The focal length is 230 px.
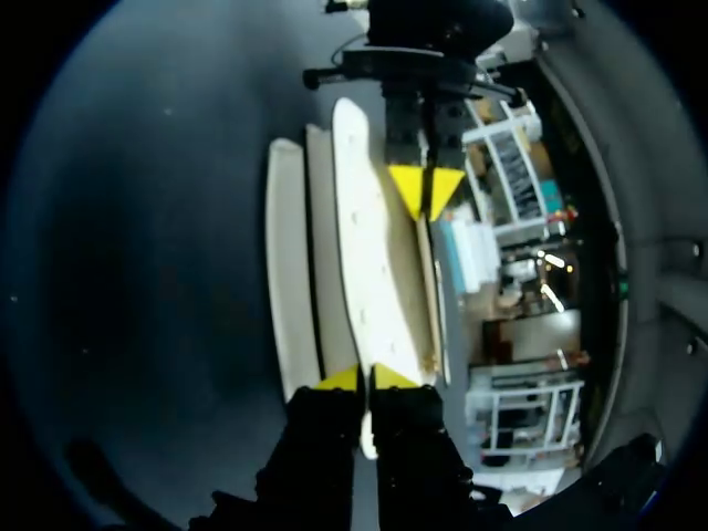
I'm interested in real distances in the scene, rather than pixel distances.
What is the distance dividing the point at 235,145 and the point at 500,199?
115.05 inches

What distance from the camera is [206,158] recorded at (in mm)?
101

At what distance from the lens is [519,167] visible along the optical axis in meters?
2.013

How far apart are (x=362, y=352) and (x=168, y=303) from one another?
0.305 ft

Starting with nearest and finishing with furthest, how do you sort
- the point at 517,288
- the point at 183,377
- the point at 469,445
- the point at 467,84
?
the point at 183,377 < the point at 467,84 < the point at 469,445 < the point at 517,288

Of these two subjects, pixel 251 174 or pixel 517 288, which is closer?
pixel 251 174

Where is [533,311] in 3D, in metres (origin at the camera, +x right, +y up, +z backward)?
(3.363, -0.725, -3.781)

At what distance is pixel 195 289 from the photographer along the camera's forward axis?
9.2cm

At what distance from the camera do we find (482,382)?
2.923m

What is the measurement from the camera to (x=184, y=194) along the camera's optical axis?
0.090 meters

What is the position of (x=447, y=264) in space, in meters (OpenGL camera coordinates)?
(0.160, 0.020, -0.438)

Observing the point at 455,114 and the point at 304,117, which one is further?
the point at 304,117

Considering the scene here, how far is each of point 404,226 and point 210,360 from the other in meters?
0.146

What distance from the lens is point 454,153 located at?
12.6cm

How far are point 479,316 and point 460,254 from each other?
3.457m

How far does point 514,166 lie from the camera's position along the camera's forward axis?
2.041 meters

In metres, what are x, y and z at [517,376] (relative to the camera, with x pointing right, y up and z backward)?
(2.015, -1.347, -2.432)

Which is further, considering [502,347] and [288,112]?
[502,347]

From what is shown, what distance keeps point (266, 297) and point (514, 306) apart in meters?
5.018

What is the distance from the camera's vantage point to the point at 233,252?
11.3 centimetres

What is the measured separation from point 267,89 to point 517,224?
2.677 m

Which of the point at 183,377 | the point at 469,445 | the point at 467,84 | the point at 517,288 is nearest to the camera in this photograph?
the point at 183,377

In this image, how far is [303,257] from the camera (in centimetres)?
14.7
